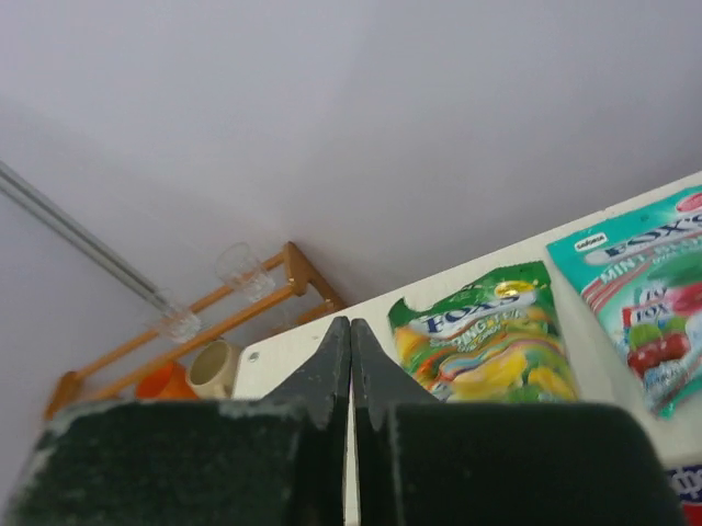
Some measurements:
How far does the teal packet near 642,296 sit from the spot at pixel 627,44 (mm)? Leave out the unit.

228

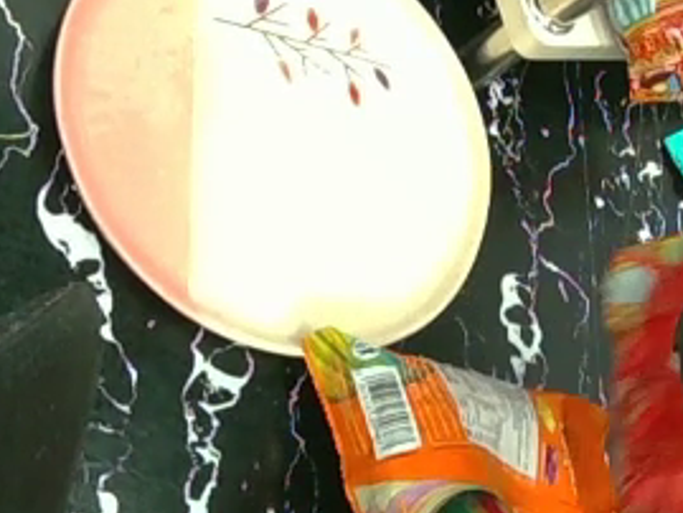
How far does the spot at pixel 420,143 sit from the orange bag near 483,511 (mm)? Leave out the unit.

183

